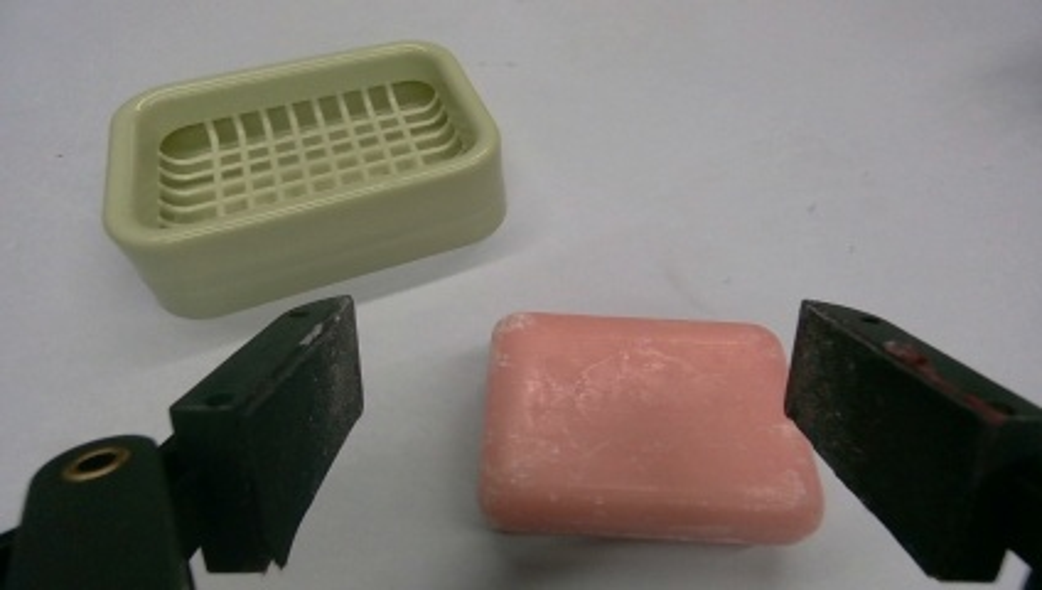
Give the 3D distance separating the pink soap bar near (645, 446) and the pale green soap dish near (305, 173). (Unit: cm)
14.6cm
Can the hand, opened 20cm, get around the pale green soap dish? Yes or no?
yes
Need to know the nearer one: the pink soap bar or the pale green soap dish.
the pink soap bar
